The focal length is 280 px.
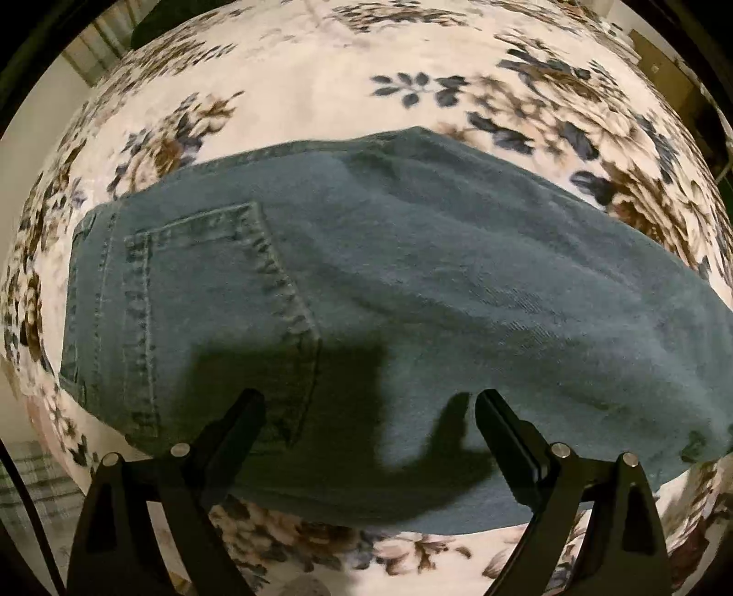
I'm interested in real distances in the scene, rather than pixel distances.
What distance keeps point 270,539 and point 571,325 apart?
0.238m

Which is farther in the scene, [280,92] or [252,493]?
[280,92]

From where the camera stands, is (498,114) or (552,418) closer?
(552,418)

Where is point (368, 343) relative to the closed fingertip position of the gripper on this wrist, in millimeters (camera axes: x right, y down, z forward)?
(0, -20, -3)

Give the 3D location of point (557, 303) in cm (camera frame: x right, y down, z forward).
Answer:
(9.7, -0.4, 12.1)

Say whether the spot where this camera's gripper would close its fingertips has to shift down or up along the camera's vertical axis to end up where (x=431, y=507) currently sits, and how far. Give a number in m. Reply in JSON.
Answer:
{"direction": "down", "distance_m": 0.064}

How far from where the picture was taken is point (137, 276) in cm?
13.7

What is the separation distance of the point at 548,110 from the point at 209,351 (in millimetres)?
304

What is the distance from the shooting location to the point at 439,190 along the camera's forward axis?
13.2 cm

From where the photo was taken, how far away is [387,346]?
0.416ft

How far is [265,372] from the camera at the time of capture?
12.7 centimetres

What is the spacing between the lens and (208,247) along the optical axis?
0.138 m

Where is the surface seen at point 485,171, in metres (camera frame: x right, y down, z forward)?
(0.065, -0.077, 0.131)

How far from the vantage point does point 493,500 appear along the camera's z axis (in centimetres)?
11.0

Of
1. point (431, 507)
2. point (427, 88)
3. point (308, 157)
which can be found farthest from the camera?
point (427, 88)

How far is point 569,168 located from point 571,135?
0.046 metres

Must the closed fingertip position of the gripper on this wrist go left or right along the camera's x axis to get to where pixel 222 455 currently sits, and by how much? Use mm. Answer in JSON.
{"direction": "left", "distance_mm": 44}

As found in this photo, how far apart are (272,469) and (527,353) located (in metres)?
0.140

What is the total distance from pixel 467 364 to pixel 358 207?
9.2 cm

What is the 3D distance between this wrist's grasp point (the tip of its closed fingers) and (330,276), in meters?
0.054

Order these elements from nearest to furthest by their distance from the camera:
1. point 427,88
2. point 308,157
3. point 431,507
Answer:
1. point 431,507
2. point 308,157
3. point 427,88

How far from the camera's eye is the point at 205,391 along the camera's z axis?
12.7cm

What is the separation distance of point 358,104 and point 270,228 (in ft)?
0.383

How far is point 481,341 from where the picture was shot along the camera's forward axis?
0.402 feet

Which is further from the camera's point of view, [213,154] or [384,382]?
[213,154]

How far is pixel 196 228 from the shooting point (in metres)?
0.139

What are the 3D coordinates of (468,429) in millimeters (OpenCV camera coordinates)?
(47, 56, 118)
